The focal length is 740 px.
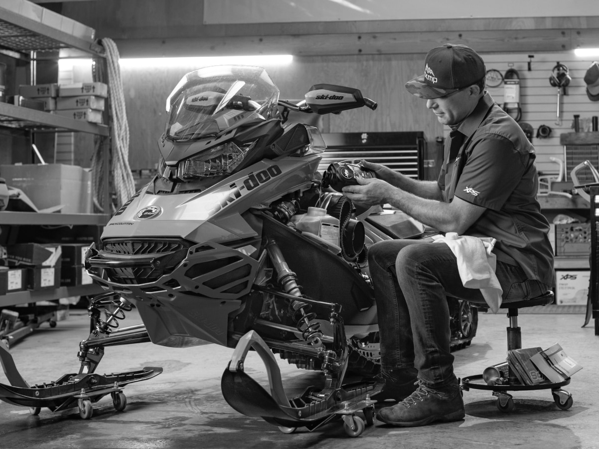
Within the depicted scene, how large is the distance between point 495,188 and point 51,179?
3.82 meters

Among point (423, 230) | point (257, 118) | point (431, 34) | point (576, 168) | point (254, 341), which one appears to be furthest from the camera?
point (431, 34)

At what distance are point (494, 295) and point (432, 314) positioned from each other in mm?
220

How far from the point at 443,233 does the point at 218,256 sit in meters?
2.02

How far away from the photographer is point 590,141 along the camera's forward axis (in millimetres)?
6959

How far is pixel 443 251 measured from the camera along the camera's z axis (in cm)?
249

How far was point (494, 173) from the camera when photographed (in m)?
2.51

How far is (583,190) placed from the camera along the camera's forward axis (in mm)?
5122

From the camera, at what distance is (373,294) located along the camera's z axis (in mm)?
2953

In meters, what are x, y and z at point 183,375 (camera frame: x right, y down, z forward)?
(-0.56, 0.73, 3.59)

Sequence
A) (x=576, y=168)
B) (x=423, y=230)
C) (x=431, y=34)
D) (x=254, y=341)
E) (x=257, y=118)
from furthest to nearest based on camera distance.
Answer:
(x=431, y=34) → (x=576, y=168) → (x=423, y=230) → (x=257, y=118) → (x=254, y=341)

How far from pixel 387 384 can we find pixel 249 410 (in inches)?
29.0

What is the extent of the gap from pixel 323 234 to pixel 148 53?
221 inches

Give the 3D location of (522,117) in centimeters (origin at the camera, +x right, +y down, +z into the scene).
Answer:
(217, -104, 722)

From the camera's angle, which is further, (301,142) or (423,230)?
(423,230)

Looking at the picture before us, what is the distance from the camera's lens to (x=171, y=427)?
8.42 ft

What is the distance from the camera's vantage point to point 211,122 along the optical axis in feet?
8.61

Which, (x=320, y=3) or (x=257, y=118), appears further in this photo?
(x=320, y=3)

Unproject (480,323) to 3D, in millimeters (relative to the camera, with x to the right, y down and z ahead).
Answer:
(1376, 748, 5638)

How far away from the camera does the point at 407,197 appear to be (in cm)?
258

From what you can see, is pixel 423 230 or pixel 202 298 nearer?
pixel 202 298

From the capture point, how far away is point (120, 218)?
8.48 feet

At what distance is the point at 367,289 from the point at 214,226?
76 centimetres
